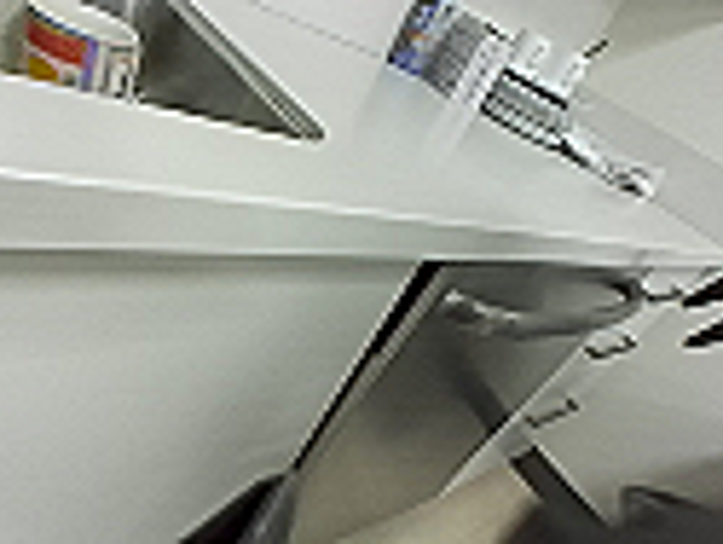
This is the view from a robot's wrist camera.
### Say whether the spot at pixel (286,95) is located less than 0.3m from the camera that shot this. (Y/N)
N

### Out of the spot at pixel (529,118) and the spot at pixel (477,512), which is closer in?
spot at pixel (529,118)

### Would the spot at pixel (488,37) be farther from the viewpoint than the spot at pixel (315,147)? (Y/N)
Y

